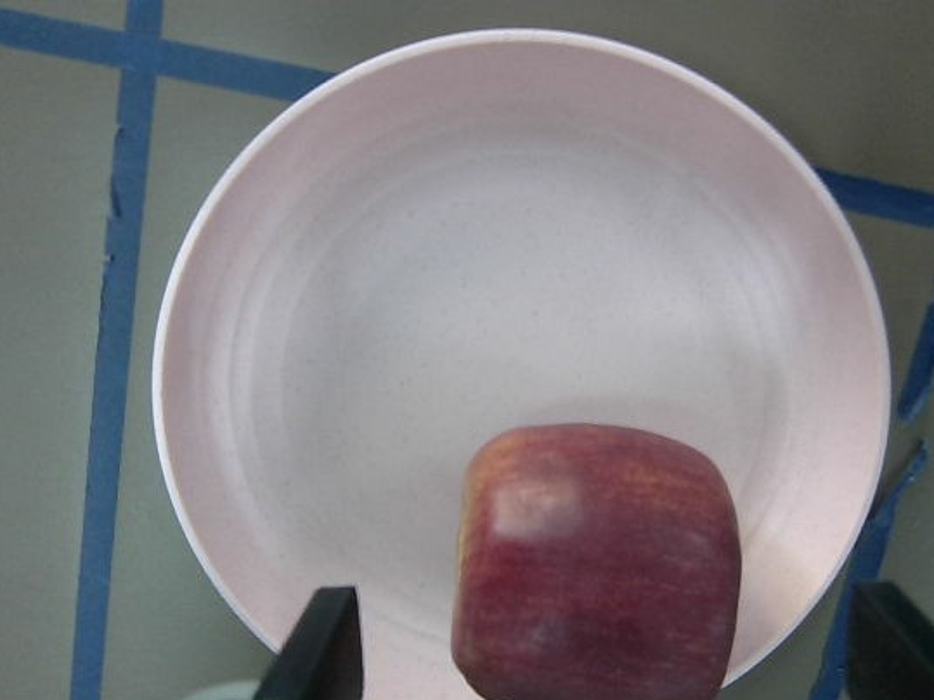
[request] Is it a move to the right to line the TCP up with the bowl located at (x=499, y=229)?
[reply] No
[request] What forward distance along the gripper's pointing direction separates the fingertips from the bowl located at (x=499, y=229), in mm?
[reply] Around 85 mm
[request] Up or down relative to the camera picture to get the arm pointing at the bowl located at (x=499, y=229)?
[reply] Up
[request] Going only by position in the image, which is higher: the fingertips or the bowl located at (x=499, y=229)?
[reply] The bowl located at (x=499, y=229)
